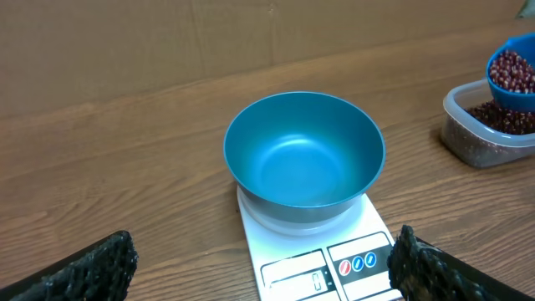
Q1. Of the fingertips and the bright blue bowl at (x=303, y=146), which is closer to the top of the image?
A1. The bright blue bowl at (x=303, y=146)

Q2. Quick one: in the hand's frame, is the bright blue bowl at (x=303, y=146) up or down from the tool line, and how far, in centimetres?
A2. 8.3 cm down

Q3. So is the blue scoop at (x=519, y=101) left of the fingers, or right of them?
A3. Right

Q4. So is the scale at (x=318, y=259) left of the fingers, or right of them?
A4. Right

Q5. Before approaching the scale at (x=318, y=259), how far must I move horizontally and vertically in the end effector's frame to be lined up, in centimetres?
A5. 5.3 cm right, then 15.4 cm down

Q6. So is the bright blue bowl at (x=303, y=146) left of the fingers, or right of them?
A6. Right

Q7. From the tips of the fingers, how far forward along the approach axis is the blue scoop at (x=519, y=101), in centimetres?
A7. Roughly 24.7 cm

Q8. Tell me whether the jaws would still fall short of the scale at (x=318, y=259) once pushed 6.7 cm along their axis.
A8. Yes

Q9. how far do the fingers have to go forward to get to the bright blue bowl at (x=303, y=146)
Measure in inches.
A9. Roughly 10.2 in

